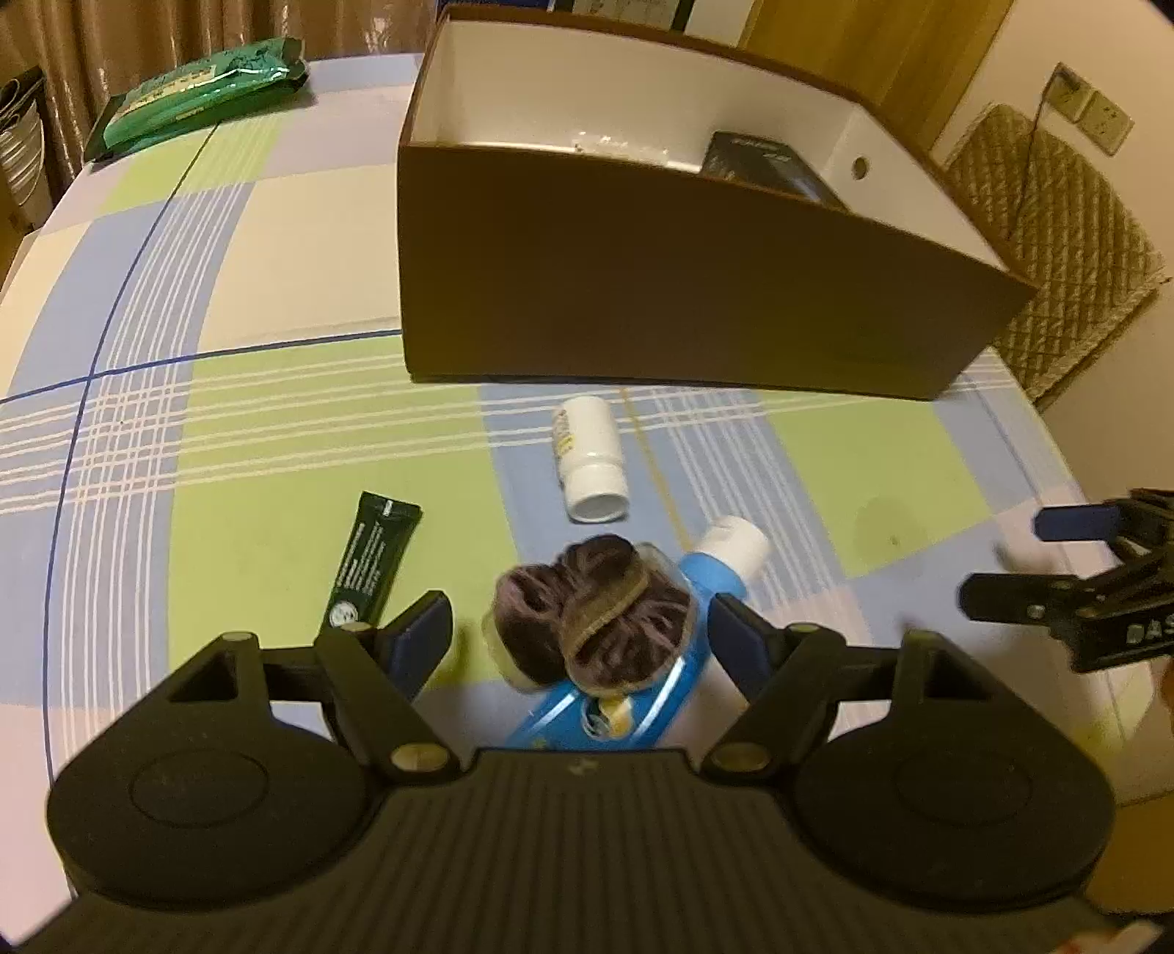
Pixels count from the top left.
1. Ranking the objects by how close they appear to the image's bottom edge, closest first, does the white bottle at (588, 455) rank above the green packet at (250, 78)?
yes
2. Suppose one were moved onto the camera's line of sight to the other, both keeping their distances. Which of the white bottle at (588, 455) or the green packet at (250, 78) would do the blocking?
the white bottle
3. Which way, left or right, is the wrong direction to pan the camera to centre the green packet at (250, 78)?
right
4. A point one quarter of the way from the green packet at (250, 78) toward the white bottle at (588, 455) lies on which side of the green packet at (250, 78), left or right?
right
